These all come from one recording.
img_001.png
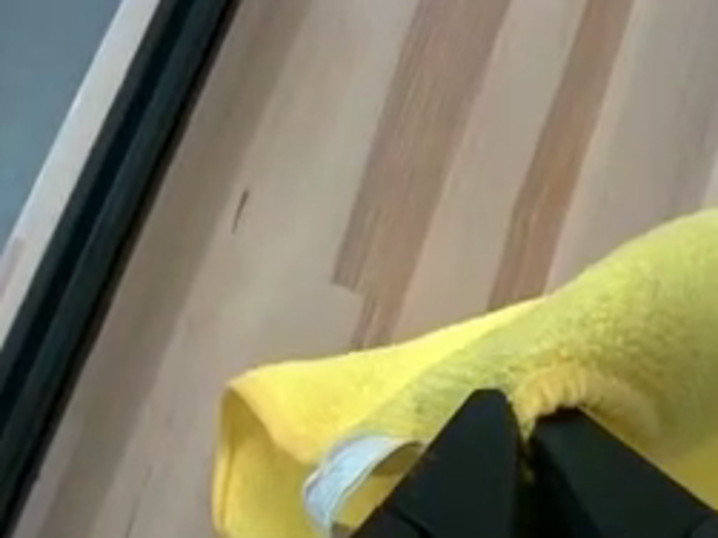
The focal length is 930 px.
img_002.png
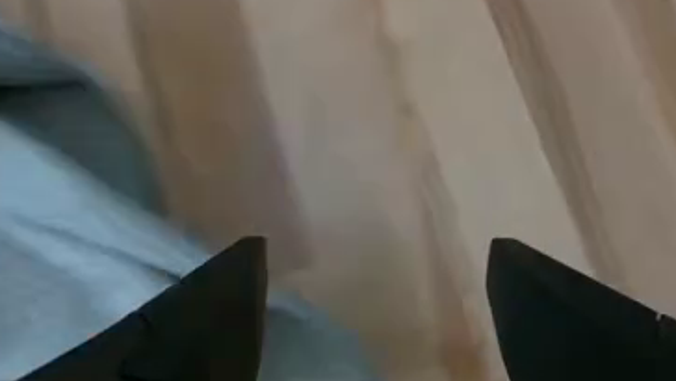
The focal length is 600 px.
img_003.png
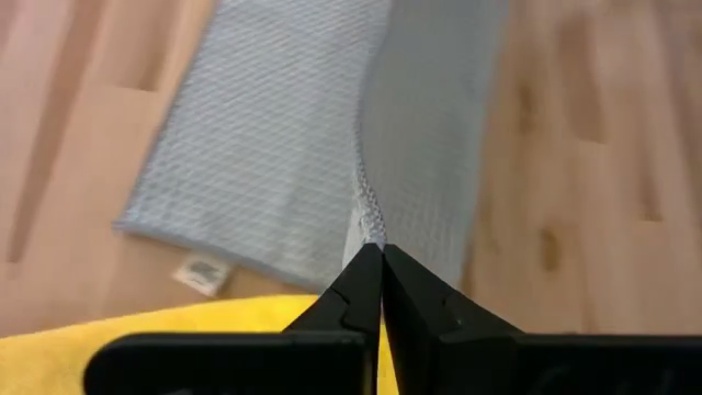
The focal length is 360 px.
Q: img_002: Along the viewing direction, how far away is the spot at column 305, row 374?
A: around 7.4 inches
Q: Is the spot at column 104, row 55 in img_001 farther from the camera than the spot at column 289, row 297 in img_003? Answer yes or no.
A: yes
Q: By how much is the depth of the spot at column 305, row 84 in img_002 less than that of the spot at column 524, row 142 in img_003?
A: 1.6 inches
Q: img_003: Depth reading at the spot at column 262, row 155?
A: around 8.5 inches
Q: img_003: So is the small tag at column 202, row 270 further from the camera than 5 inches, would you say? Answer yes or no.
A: yes
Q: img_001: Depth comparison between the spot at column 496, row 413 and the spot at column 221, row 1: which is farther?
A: the spot at column 221, row 1
